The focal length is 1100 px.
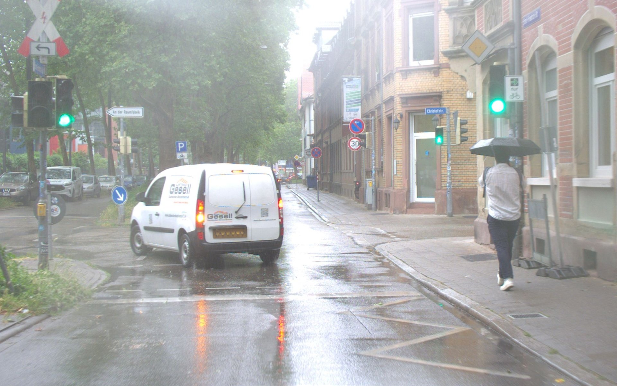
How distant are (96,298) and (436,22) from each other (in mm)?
29244

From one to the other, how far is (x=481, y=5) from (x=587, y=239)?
8274 mm

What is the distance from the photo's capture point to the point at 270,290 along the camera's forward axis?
62.2 feet

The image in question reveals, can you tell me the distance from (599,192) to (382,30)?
103ft

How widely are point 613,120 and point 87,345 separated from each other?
821cm

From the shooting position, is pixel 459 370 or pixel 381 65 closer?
pixel 459 370

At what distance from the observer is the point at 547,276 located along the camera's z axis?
14.8m

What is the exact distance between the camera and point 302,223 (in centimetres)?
1884

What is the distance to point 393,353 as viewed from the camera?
31.5 ft

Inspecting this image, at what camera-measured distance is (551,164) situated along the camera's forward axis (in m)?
17.8

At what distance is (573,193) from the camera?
627 inches

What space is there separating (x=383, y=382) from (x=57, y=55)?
11.1 m

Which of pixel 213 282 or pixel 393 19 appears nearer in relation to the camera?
pixel 213 282

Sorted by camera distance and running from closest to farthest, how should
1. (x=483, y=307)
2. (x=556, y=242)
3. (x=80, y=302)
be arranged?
(x=483, y=307), (x=80, y=302), (x=556, y=242)

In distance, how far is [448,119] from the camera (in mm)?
35931

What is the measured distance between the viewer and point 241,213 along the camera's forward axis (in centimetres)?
1886

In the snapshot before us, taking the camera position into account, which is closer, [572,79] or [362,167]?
[572,79]

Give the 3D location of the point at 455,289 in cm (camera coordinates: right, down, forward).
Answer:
(195, 129, 1435)

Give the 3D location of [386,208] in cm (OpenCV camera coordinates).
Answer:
(300, 74, 4105)

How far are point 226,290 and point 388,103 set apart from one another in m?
23.9

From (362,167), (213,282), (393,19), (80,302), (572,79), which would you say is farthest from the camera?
(362,167)

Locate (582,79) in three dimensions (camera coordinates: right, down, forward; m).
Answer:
(3.85, -1.51, 15.33)

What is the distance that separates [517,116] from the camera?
17831 mm
